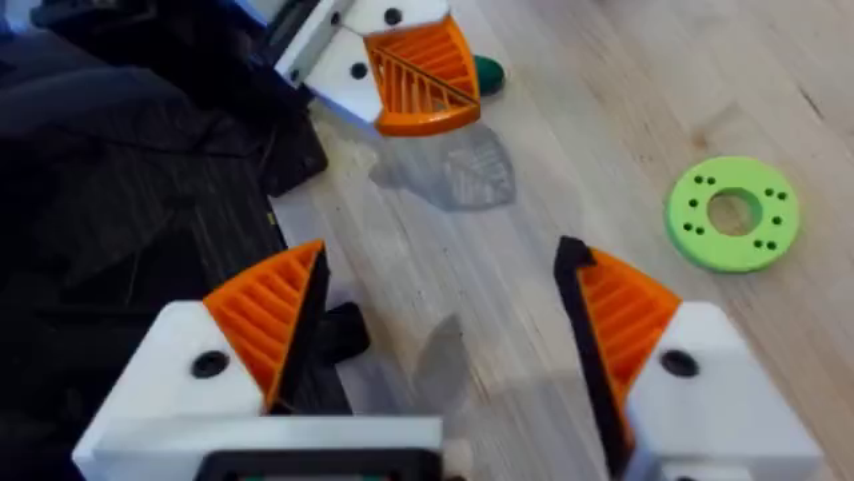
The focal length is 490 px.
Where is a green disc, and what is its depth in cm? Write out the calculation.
Location: (727, 175)
Endpoints: (732, 156), (732, 271)
Size in pixels = 271 - 156 = 115 px
Physical size ≈ 8.8 cm
Distance = focal length · physical size / size in pixels = 490 · 8.8 / 115 = 37.5 cm
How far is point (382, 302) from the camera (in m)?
0.437
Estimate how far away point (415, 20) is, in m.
0.273
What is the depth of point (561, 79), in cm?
43.4
